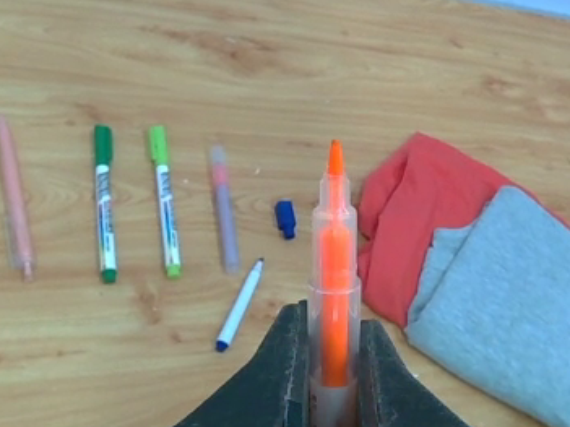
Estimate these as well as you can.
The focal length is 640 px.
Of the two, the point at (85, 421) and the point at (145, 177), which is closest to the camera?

point at (85, 421)

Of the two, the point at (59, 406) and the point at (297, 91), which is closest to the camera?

point at (59, 406)

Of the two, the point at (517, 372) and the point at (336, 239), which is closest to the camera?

point at (336, 239)

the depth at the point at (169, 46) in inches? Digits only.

24.3

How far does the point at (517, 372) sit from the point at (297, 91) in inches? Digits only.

13.2

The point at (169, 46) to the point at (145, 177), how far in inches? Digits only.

6.2

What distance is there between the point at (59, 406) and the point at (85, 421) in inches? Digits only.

0.7

